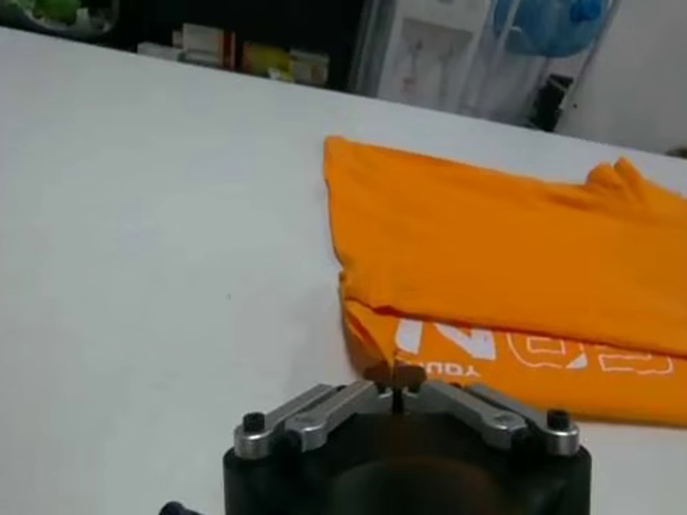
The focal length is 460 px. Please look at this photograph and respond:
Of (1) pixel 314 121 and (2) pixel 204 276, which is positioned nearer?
(2) pixel 204 276

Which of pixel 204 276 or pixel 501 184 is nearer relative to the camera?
pixel 204 276

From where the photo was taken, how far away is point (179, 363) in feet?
0.77

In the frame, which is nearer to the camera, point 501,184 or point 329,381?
point 329,381

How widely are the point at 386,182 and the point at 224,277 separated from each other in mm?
191

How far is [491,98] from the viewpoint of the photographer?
1.97 meters

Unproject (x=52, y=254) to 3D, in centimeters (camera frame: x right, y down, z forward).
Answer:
(-17.1, -0.2, 27.8)

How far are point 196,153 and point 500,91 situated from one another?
1.85m

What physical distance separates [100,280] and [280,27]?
5.635 feet

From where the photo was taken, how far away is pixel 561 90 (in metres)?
1.76

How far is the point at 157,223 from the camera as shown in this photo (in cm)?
31.9

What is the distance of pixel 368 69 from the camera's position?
5.463 feet

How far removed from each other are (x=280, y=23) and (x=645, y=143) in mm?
1783

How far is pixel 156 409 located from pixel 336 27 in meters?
1.80

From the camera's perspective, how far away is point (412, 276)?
0.32 m

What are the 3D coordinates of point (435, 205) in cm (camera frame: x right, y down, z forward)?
(8.3, -4.6, 40.6)

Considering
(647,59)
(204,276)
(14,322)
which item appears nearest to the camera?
(14,322)

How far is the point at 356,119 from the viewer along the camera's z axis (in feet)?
1.78

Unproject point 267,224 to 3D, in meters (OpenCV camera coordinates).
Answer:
(-0.055, -0.024, 0.341)

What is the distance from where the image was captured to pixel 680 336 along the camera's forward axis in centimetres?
31.2

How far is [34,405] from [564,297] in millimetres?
324

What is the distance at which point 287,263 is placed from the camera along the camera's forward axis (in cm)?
31.0

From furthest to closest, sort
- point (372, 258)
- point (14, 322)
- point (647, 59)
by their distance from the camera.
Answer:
1. point (647, 59)
2. point (372, 258)
3. point (14, 322)
